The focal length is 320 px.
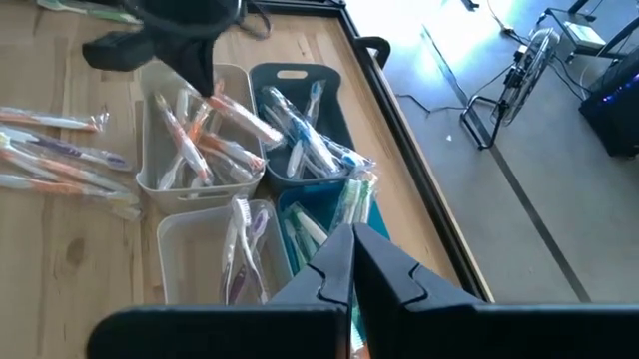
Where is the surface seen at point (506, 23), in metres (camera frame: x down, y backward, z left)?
(-1.340, -2.751, -1.555)

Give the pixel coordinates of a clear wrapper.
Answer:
(246,119)

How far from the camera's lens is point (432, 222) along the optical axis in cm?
50.7

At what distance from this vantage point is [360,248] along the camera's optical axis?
86mm

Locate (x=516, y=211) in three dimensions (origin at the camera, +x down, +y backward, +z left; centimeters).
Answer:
(17.6, -170.6, -101.4)

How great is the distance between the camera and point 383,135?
0.574 meters

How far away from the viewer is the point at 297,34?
651 millimetres

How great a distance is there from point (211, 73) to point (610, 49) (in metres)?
3.544

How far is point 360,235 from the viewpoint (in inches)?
3.64

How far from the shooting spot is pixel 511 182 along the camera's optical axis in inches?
71.01

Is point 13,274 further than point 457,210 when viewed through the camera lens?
No

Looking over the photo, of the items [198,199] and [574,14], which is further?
[574,14]

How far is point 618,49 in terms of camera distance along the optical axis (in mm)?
2672

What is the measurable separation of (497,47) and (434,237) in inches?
103.67

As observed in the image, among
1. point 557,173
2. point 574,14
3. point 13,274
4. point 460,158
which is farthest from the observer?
point 574,14

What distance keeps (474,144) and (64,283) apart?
6.424 feet

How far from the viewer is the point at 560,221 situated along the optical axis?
175.0 centimetres

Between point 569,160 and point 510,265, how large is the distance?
39.95 inches
